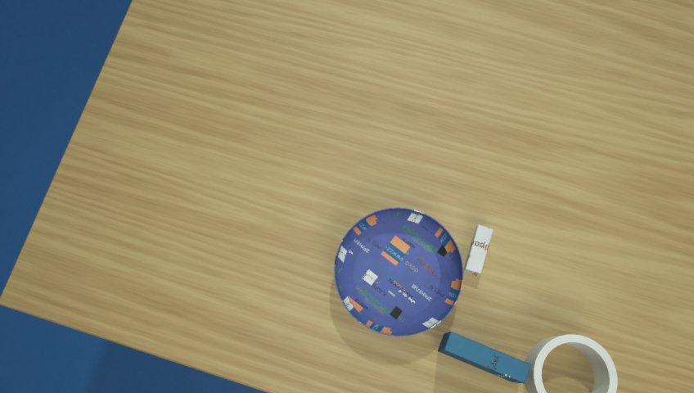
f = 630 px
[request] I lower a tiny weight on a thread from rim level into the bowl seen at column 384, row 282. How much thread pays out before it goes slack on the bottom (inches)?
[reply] 1.3
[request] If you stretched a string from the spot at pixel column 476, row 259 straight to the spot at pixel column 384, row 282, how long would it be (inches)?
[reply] 4.6
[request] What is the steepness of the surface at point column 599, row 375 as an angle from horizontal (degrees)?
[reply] 90
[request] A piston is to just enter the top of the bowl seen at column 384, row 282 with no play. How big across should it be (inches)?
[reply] 6.0
